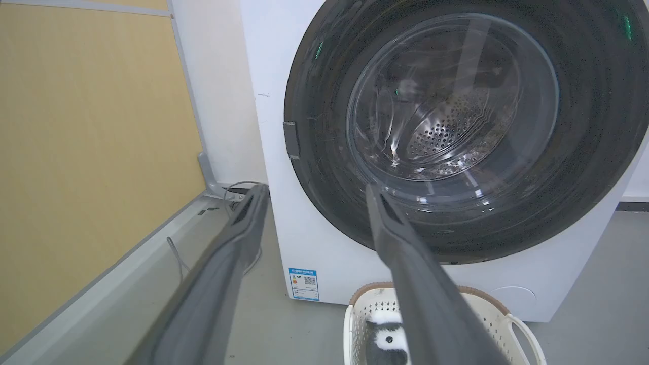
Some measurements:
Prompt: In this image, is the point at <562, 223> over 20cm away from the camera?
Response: yes

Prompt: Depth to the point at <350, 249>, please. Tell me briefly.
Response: Approximately 52.5cm.

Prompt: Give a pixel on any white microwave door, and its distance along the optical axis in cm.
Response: I can't tell, because I don't see any white microwave door.

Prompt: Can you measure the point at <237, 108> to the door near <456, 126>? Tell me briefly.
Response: Just about 84.7cm.

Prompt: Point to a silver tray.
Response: I don't see a silver tray.

